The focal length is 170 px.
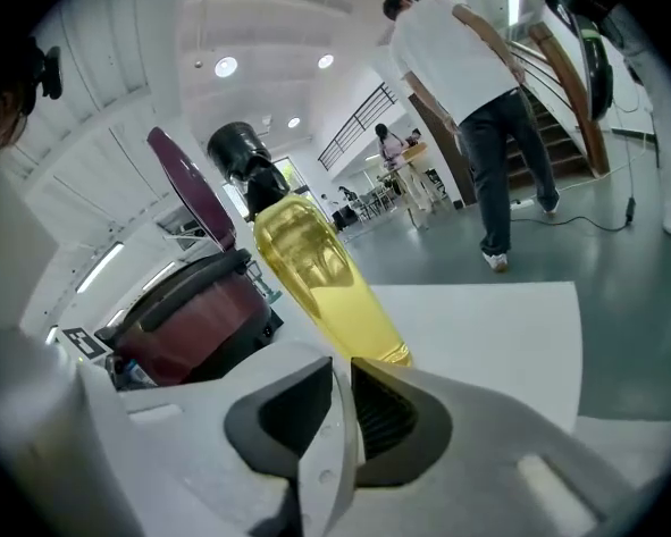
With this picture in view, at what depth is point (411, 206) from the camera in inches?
80.33

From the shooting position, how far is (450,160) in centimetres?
135.9

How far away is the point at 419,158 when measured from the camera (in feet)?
5.52

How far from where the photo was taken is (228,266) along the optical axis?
9.58 inches

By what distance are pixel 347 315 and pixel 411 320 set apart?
0.10 m

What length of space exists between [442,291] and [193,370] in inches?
13.63

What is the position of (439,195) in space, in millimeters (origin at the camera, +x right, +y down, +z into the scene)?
(1355, -956, 1929)

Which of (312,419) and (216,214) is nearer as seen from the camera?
(312,419)

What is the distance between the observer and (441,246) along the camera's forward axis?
52.14 inches

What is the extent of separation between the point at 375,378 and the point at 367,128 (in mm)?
6742

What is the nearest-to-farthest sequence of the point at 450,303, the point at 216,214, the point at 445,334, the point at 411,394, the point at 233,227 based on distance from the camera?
1. the point at 411,394
2. the point at 445,334
3. the point at 450,303
4. the point at 216,214
5. the point at 233,227

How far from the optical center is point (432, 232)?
64.74 inches

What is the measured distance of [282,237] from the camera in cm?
9.1

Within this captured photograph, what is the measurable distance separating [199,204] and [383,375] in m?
0.31

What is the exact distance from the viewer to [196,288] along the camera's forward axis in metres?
0.20

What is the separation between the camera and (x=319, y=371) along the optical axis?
8.7 centimetres

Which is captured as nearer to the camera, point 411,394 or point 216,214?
point 411,394

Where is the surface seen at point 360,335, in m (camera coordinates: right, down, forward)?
(0.015, 0.042, 0.101)

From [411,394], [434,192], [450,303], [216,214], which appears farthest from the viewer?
[434,192]

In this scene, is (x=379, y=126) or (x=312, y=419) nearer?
(x=312, y=419)

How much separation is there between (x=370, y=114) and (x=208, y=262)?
21.715ft

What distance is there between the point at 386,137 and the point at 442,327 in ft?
9.13

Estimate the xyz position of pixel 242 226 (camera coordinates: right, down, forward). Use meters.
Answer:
(-0.776, -0.352, 1.315)
